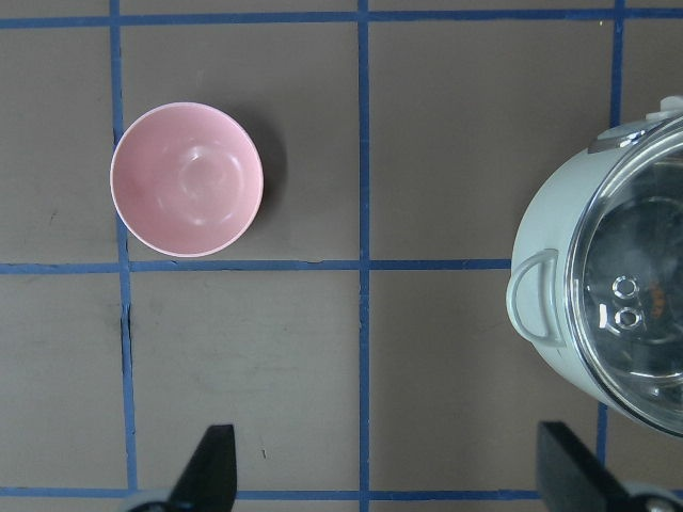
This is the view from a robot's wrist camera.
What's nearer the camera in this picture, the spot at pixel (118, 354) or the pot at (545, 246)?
the pot at (545, 246)
